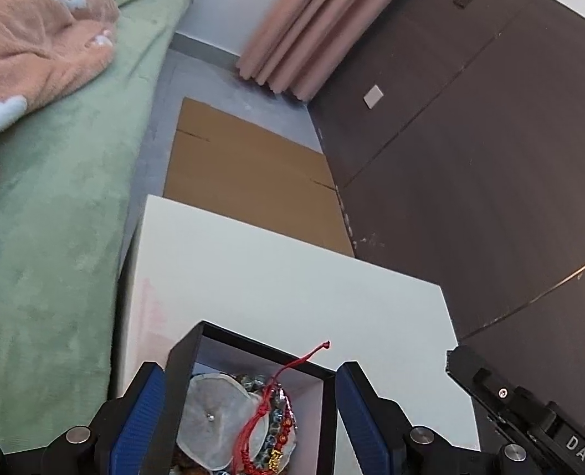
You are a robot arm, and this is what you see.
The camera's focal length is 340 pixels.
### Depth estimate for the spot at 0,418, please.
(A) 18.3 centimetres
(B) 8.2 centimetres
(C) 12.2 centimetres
C

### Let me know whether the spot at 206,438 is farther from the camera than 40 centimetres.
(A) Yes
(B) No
B

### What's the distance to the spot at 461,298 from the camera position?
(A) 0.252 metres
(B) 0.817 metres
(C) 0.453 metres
B

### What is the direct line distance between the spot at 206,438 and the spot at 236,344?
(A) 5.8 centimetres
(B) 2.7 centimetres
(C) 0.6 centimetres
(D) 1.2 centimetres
A

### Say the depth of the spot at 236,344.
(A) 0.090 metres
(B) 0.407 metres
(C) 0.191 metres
C

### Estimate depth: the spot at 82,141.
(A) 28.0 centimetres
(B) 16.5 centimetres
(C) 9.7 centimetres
A

